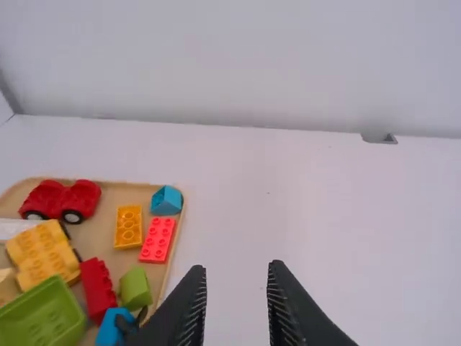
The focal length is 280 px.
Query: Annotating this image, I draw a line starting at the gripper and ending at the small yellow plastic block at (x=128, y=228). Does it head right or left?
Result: Left.
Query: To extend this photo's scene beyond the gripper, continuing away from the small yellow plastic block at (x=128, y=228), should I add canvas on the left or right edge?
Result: Right.
